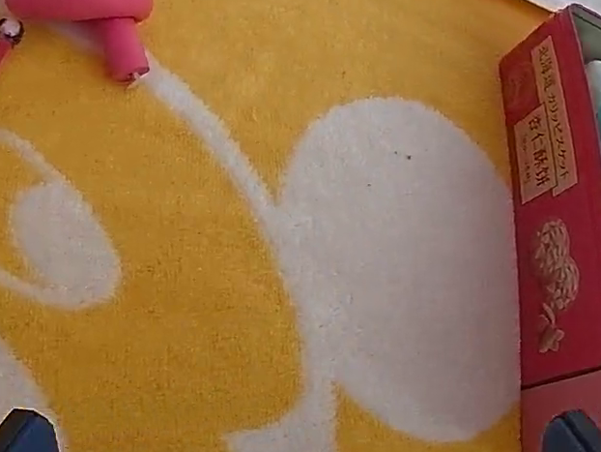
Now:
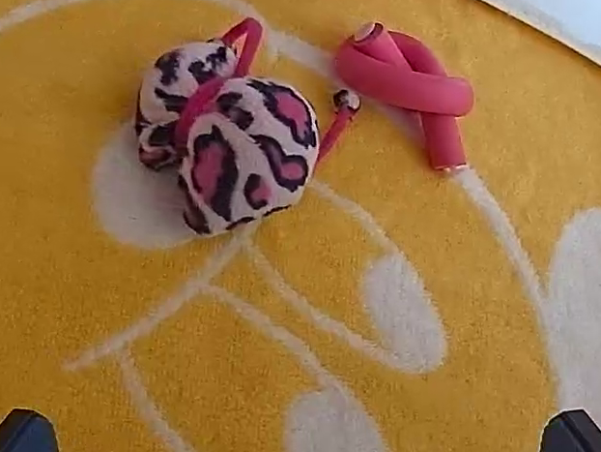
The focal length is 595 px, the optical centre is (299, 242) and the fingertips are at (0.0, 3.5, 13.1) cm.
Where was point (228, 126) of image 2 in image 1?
out of view
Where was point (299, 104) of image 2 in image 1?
out of view
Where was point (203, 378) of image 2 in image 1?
out of view
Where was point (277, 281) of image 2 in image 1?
out of view
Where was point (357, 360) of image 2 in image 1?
[3, 298]
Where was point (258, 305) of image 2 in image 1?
out of view
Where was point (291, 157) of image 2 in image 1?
out of view
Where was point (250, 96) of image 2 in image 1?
out of view
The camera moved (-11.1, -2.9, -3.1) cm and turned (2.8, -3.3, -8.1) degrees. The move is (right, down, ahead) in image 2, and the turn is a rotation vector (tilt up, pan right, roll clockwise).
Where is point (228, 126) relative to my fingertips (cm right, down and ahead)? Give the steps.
Match in image 1: out of view, so can't triangulate
Estimated depth ≈ 18.3 cm
Right of the camera = (x - centre x) · depth / focal length = (228 - 299) · 18.3 / 595 = -2.2 cm
Down from the camera = (y - centre y) · depth / focal length = (126 - 242) · 18.3 / 595 = -3.6 cm
Offset = (right, down, depth) - fingertips = (-2.2, -3.6, 18.3) - (0.0, 3.5, 13.1) = (-2.2, -7.1, 5.2) cm
Between the fingers? no
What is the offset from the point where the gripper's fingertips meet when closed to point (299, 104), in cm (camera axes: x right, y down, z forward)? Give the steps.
Match in image 1: out of view, so can't triangulate
Estimated depth ≈ 19.5 cm
Right of the camera = (x - centre x) · depth / focal length = (299 - 299) · 19.5 / 595 = 0.0 cm
Down from the camera = (y - centre y) · depth / focal length = (104 - 242) · 19.5 / 595 = -4.5 cm
Offset = (right, down, depth) - fingertips = (0.0, -4.5, 19.5) - (0.0, 3.5, 13.1) = (0.0, -8.0, 6.4) cm
Between the fingers? no
